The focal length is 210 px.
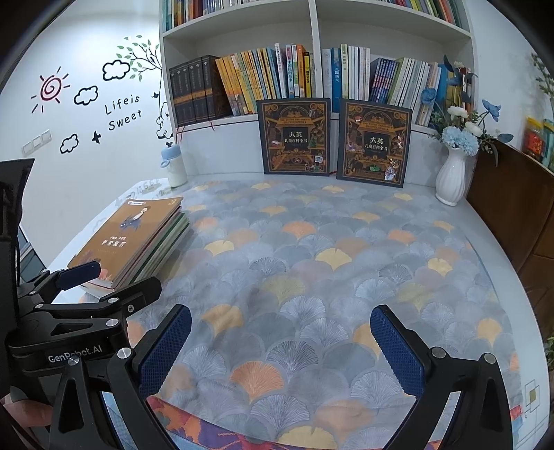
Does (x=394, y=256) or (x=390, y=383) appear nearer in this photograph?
(x=390, y=383)

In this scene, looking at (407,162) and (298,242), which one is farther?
(407,162)

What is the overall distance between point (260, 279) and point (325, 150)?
0.433 meters

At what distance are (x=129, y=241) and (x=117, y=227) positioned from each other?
7.9cm

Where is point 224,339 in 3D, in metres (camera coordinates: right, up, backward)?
(-0.065, -0.111, -0.234)

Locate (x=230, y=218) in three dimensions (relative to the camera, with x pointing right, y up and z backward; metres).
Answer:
(-0.100, 0.057, -0.432)

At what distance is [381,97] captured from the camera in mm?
474

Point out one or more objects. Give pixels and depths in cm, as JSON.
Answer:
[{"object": "vase", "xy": [450, 176], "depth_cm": 41.1}]

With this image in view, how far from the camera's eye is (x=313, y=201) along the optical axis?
0.475 m

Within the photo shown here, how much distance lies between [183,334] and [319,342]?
172mm

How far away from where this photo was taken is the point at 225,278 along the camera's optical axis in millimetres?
310

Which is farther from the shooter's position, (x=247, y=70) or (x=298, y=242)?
(x=247, y=70)

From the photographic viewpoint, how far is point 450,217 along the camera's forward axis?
0.403 metres

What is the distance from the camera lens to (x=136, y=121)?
137.3 centimetres

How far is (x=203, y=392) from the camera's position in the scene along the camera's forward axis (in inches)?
7.13

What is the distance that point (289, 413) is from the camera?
162mm

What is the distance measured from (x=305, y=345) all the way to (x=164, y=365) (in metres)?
0.180

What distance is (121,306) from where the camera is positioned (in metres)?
0.094
